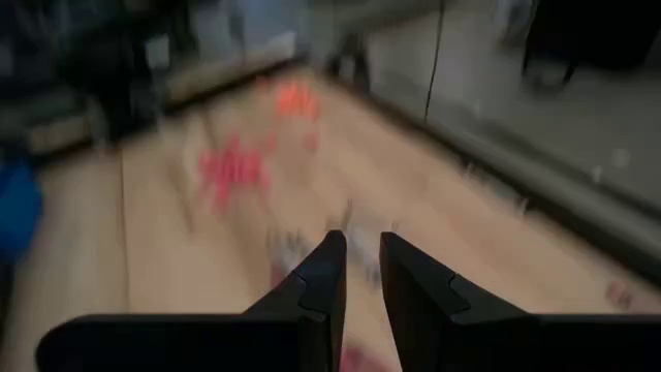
Which object, the surface at (x=406, y=310) or the surface at (x=579, y=90), has more distance to the camera? Answer in a sentence. Answer: The surface at (x=579, y=90) is deeper.
Distance of the surface at (x=293, y=120) relative to the surface at (x=203, y=299)? Tell me briefly. Answer: roughly 304 mm
If I'm looking through this camera, how far away is the surface at (x=28, y=234)? Tell me briefly. Answer: About 431 mm.
If you measured from the camera, how much farther would the surface at (x=293, y=120) be than the surface at (x=203, y=299)? Tell me briefly. Answer: 209 mm more distance.
depth from camera for the surface at (x=380, y=146)
Tell me briefly. Answer: Maybe 443 mm.
Estimate the camera's range to the surface at (x=359, y=84). Tell me briefly. Answer: Approximately 557 mm.
